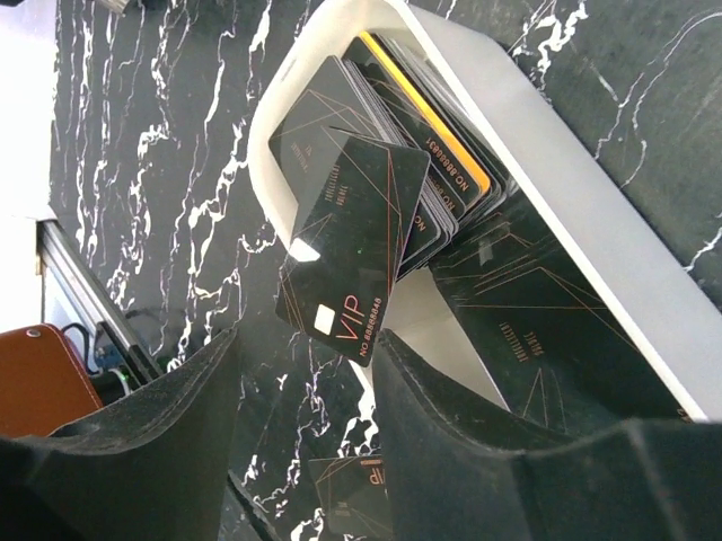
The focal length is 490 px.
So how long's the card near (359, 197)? 8.4 cm
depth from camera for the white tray 13.4 cm
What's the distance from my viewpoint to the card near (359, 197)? 18.8 cm
